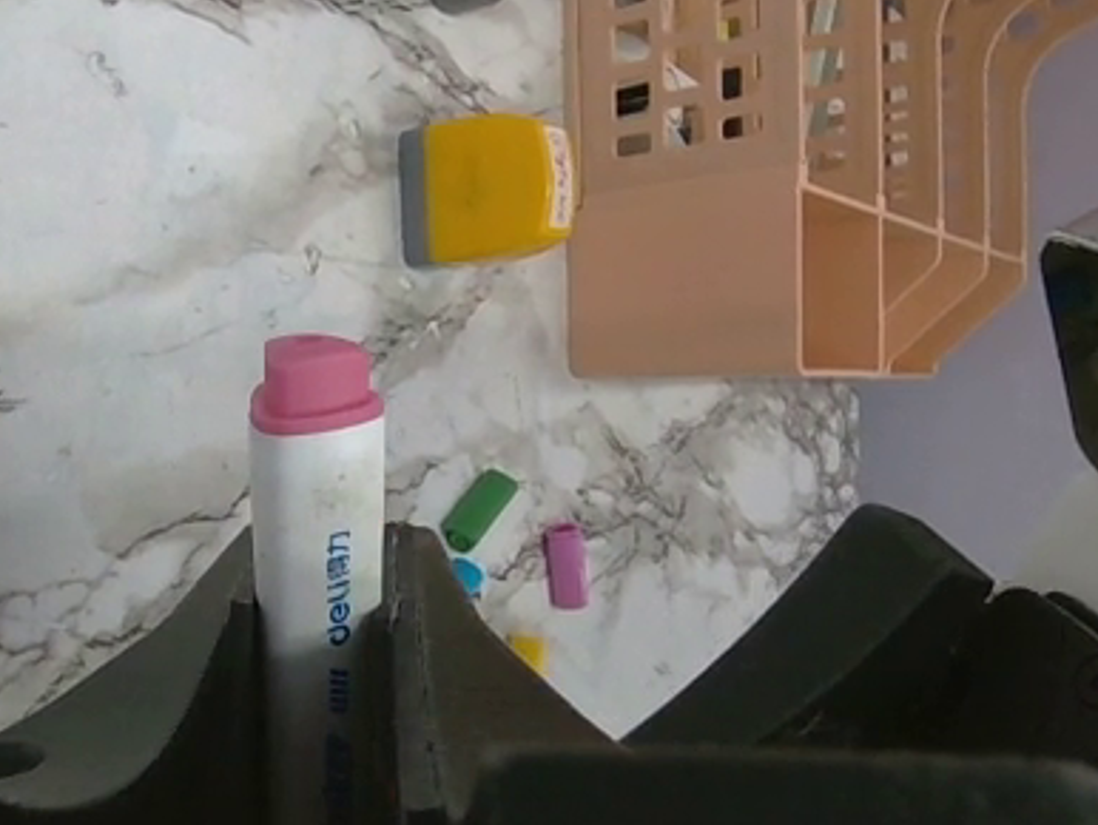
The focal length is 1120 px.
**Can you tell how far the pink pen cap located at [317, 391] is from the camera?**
Roughly 10 centimetres.

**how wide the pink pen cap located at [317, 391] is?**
Roughly 1 centimetre.

